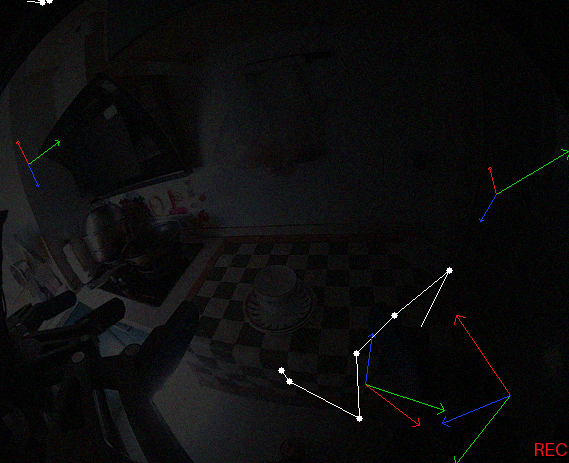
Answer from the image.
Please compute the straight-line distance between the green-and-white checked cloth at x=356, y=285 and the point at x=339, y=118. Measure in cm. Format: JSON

{"result_cm": 53.8}

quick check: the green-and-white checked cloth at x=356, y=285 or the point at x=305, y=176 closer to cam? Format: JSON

{"result": "green-and-white checked cloth at x=356, y=285"}

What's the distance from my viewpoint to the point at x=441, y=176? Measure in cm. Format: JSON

{"result_cm": 62.7}

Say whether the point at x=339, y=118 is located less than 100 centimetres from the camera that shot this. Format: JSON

{"result": true}

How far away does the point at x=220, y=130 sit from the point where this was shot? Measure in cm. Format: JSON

{"result_cm": 62.3}

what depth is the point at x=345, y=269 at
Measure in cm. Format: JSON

{"result_cm": 69.6}

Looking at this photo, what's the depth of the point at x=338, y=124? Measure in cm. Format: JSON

{"result_cm": 64.0}

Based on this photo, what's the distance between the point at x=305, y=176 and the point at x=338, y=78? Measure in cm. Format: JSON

{"result_cm": 37.9}

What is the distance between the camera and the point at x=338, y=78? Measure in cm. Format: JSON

{"result_cm": 54.3}

